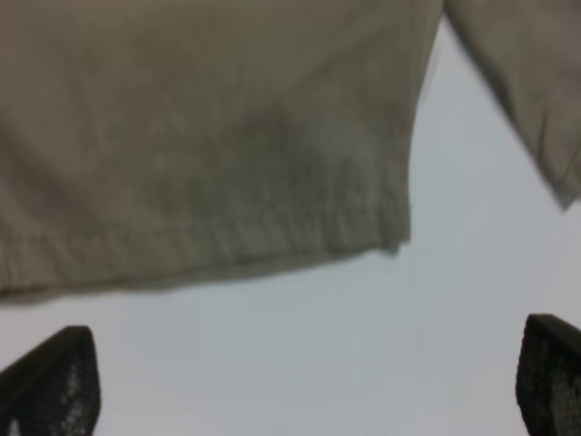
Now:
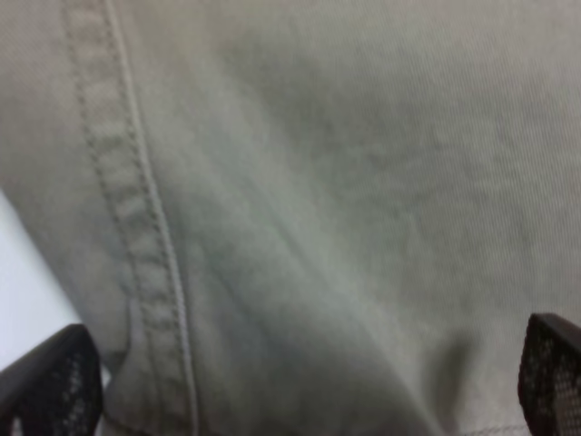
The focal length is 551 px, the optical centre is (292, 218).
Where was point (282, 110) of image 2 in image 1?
[19, 23]
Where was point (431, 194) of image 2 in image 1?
[126, 60]
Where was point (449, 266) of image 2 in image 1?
[150, 101]
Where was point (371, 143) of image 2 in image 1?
[80, 34]
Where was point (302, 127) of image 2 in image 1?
[34, 31]
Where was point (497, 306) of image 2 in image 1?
[186, 120]
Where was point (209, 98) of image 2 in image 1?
out of view
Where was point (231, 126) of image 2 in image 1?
out of view
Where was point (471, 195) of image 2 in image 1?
[150, 56]
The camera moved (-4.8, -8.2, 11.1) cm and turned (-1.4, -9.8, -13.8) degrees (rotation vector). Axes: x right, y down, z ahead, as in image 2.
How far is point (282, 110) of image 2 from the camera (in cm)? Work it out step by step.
Match in image 1: (19, 23)
Lens distortion: small
Corrected for the turn = (19, 23) rotated by (1.4, 9.8, 13.8) degrees = (177, -26)
Disparity in y = -26 - 110 = -136 px
Pixels from centre = -26 - 218 = -244 px
Depth = (focal length * move down - pixels from centre * move ahead) / disparity = (551 * (-8.2) - (-244) * 11.1) / (-136) = (-4518.2 - (-2708.4)) / (-136) = -1809.8 / (-136) = 13.3 cm
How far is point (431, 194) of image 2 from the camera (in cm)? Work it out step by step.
Match in image 1: (126, 60)
Lens distortion: small
Corrected for the turn = (126, 60) rotated by (1.4, 9.8, 13.8) degrees = (265, 27)
Disparity in y = 27 - 194 = -167 px
Pixels from centre = 27 - 218 = -191 px
Depth = (focal length * move down - pixels from centre * move ahead) / disparity = (551 * (-8.2) - (-191) * 11.1) / (-167) = (-4518.2 - (-2120.1)) / (-167) = -2398.1 / (-167) = 14.4 cm
